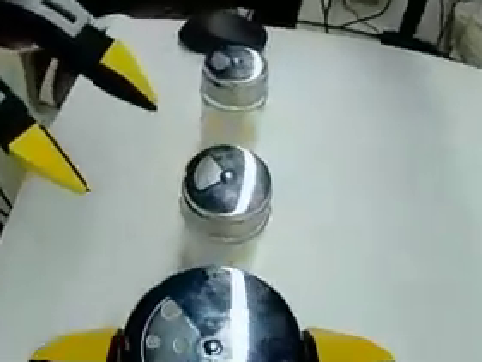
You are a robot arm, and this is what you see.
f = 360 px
Q: Is a finger opening of 8cm wide enough for the shiny cap at (225, 184)? (yes/no)
A: Yes
Q: In the displayed image, does the shiny cap at (225, 184) lie down or up relative to the lid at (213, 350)?
A: up
Q: Destination is the shiny cap at (225, 184). Moving the lid there: closer to the camera or farther from the camera?
A: farther
